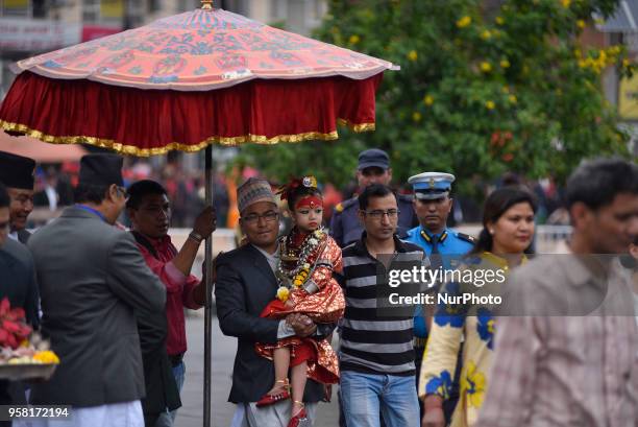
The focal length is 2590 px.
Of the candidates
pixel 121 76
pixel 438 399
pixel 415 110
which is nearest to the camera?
pixel 438 399

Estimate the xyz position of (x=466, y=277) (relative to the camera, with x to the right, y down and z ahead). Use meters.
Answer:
(0.71, 0.31, 12.47)

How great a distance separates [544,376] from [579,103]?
23324mm

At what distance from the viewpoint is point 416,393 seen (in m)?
16.1

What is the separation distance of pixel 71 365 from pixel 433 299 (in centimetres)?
343

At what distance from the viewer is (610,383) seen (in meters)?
8.99

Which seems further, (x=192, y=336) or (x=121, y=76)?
(x=192, y=336)

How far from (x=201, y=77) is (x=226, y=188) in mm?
57821

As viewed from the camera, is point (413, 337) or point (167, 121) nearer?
point (167, 121)

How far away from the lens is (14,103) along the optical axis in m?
14.3

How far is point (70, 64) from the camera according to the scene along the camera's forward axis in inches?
554

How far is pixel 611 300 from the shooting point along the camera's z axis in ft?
30.7

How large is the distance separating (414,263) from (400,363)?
0.75 m

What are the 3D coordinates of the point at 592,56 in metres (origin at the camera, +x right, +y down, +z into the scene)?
(3.38, -1.93, 31.97)

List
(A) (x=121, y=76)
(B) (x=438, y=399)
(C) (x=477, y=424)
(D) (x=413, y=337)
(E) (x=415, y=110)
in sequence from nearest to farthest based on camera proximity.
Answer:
(C) (x=477, y=424)
(B) (x=438, y=399)
(A) (x=121, y=76)
(D) (x=413, y=337)
(E) (x=415, y=110)

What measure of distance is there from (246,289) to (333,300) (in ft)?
1.65

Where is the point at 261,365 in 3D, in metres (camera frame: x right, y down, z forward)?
(-0.33, 0.86, 14.63)

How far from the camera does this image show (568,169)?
105 ft

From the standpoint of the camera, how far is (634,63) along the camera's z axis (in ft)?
99.2

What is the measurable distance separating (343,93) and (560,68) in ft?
59.2

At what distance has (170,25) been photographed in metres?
14.9

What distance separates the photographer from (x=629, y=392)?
9172mm

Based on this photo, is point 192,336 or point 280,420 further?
point 192,336
